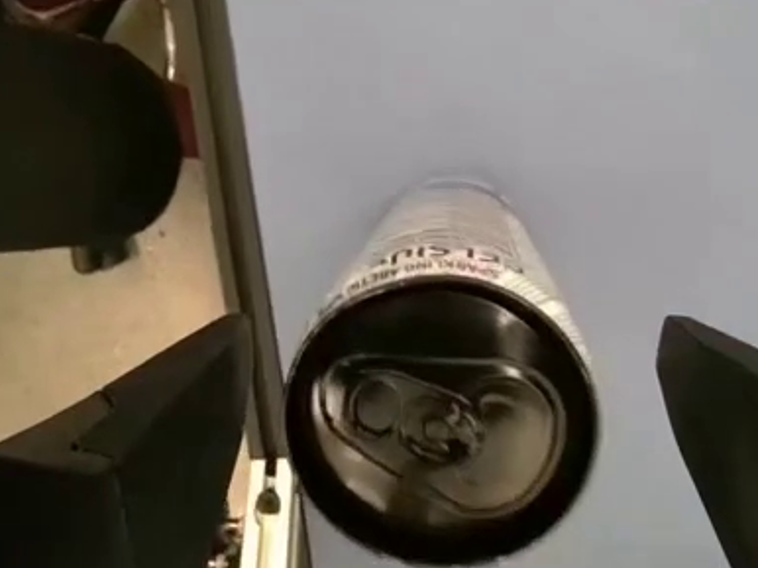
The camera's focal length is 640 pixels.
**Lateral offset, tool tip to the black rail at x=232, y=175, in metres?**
Left by 0.075 metres.

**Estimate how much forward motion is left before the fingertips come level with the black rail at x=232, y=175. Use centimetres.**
13.2 centimetres.

